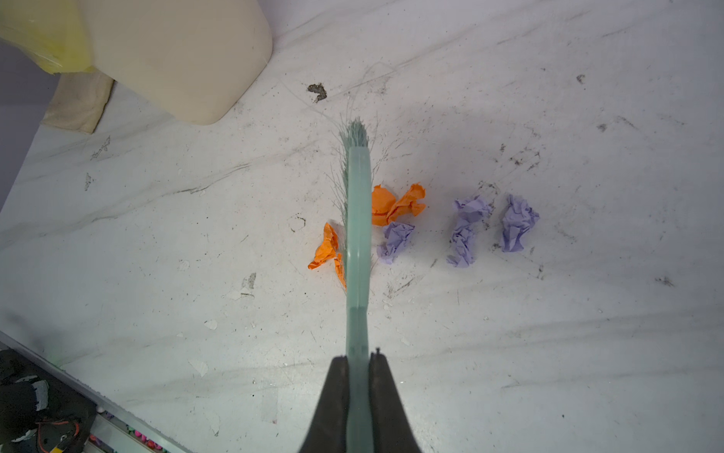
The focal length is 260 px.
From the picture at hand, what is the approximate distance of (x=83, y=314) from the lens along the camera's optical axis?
0.358 metres

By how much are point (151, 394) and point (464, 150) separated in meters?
0.461

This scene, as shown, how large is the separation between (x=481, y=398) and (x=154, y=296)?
0.402 meters

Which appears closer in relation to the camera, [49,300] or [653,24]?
[653,24]

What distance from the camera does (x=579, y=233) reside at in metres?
0.257

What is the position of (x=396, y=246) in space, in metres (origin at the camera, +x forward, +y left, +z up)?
(0.276, -0.035, -0.019)

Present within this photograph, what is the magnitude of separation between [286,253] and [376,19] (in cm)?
31.6

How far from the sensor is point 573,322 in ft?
0.807

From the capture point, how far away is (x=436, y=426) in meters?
0.252

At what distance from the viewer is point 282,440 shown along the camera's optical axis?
0.277 metres

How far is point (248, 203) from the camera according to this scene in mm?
336

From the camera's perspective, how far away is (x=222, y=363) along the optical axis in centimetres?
30.5

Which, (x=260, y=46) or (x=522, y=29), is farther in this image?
(x=260, y=46)

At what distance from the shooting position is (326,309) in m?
0.292

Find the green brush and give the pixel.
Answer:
(357,220)

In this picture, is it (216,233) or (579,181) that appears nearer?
(579,181)

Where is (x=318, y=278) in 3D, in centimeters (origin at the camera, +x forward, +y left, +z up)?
(30.0, 5.0, -5.6)

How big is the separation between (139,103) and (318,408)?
21.27 inches
